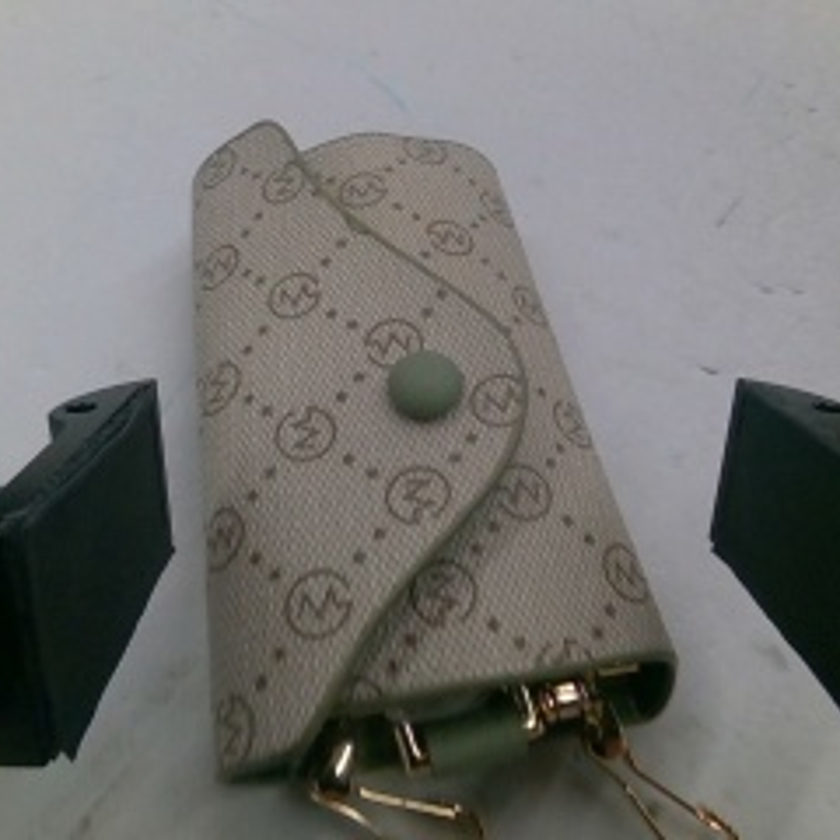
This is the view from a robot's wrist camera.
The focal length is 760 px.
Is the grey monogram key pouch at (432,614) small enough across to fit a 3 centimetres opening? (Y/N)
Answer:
N
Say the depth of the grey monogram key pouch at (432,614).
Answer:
Approximately 3.7 inches
